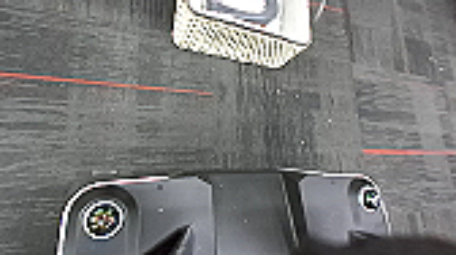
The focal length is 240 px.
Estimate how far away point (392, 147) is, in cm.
103.9
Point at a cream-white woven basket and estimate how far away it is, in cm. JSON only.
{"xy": [210, 36], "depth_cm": 70.8}
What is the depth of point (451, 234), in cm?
106.2
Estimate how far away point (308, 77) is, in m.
0.942
